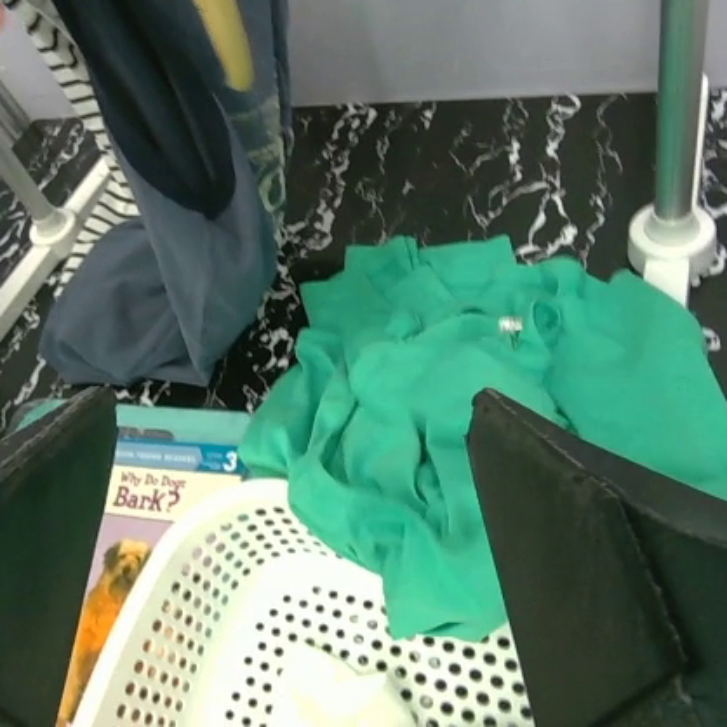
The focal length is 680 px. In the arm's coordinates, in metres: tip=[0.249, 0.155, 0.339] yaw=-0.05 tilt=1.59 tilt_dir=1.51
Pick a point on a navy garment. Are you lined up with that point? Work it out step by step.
Navy garment: pixel (169, 287)
Spot straight below the gripper: (480, 708)
Offset right in the picture ~ -0.141 m
Offset up in the picture ~ 0.230 m
Picture right, in the arm's axes = (cos(yaw), sin(yaw)) = (cos(-0.05), sin(-0.05)) = (0.999, -0.050)
Picture up, in the arm's axes = (-sin(yaw), cos(yaw)) = (0.050, 0.999)
Move = offset right * picture right + offset up * picture up = -0.141 * (0.999, -0.050) + 0.230 * (0.050, 0.999) = (-0.129, 0.237) m
New position = tip + move = (0.249, 0.155) + (-0.129, 0.237) = (0.120, 0.392) m
Distance to move = sqrt((-0.129)**2 + 0.237**2) = 0.270 m
Lined up (within 0.02 m)? 0.270 >= 0.02, so no
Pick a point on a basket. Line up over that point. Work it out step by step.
Basket: pixel (235, 586)
Spot straight below the gripper: (480, 708)
Offset right in the picture ~ -0.142 m
Offset up in the picture ~ 0.079 m
Picture right, in the arm's axes = (cos(yaw), sin(yaw)) = (cos(-0.05), sin(-0.05)) = (0.999, -0.050)
Picture up, in the arm's axes = (-sin(yaw), cos(yaw)) = (0.050, 0.999)
Move = offset right * picture right + offset up * picture up = -0.142 * (0.999, -0.050) + 0.079 * (0.050, 0.999) = (-0.138, 0.086) m
New position = tip + move = (0.249, 0.155) + (-0.138, 0.086) = (0.111, 0.241) m
Distance to move = sqrt((-0.138)**2 + 0.086**2) = 0.163 m
Already lined up (within 0.02 m)? 0.163 >= 0.02, so no
